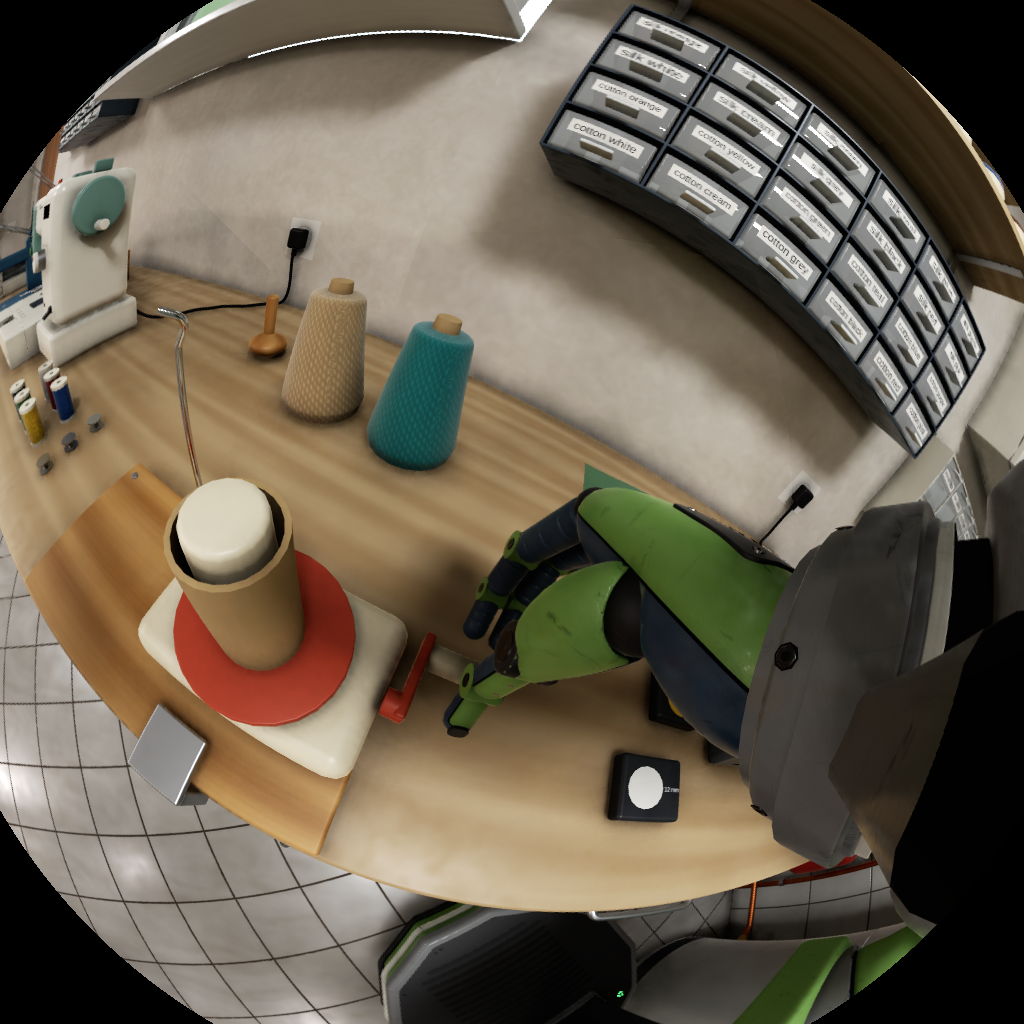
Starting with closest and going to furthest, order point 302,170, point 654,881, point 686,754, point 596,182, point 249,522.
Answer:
point 249,522
point 654,881
point 686,754
point 596,182
point 302,170

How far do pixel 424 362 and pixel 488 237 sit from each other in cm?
31.4

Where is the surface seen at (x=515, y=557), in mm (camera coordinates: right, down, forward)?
(2, 22, 174)

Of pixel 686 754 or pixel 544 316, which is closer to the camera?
pixel 686 754

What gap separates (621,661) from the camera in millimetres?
80

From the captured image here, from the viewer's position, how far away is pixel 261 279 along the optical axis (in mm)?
498

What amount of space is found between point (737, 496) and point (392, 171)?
0.844 m

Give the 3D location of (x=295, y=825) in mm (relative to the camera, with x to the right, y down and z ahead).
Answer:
(-114, 166, 111)

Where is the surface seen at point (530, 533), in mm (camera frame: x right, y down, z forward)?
(8, 10, 160)

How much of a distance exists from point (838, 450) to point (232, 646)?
2.766 ft

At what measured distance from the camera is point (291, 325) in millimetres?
474

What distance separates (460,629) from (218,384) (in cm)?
40.9

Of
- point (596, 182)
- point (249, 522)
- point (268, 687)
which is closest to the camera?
point (249, 522)

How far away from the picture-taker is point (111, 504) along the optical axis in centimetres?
15.8

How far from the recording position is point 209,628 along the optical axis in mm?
96

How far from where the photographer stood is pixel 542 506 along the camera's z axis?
15.90 inches

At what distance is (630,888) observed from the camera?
0.145 metres

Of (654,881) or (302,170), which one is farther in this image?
(302,170)

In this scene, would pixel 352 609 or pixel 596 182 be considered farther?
pixel 596 182

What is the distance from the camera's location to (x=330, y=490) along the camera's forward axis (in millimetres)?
295

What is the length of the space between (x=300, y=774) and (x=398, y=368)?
1.055 feet

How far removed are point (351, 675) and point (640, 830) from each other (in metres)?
0.244

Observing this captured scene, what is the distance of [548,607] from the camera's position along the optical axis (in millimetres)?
92
